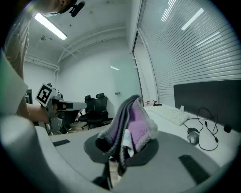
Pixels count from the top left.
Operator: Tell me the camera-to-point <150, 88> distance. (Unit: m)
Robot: about 2.11 metres
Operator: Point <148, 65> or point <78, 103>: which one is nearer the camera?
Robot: point <78, 103>
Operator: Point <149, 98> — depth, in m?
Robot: about 2.12 metres
